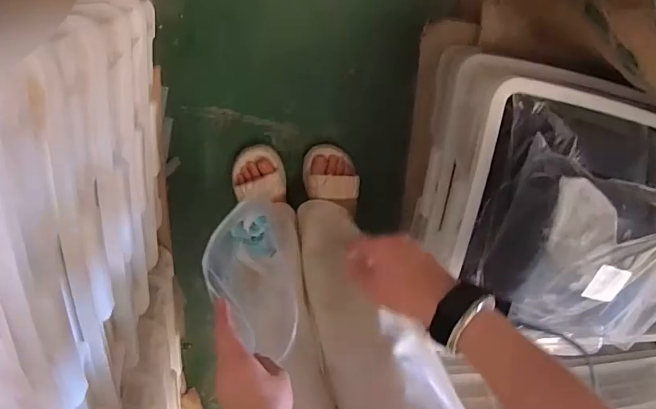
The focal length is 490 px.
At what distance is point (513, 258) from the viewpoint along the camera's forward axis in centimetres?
53.2

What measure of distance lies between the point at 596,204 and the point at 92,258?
486mm

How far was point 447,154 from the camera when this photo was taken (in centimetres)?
66.9

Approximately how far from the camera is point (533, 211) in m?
0.50

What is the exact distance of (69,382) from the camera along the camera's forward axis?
0.29 meters

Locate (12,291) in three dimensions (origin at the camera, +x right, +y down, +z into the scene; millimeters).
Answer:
(-166, 43, 217)

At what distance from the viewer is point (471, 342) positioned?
14.56 inches

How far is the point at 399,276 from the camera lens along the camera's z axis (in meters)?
0.42

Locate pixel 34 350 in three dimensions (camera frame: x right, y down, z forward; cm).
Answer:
(-17.3, 8.4, 24.2)

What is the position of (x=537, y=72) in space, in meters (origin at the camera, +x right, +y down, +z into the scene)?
(0.275, -0.176, 0.579)

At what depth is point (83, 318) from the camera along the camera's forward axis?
360 millimetres

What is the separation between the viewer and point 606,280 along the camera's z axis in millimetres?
515

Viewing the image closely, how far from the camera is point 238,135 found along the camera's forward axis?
0.87 meters
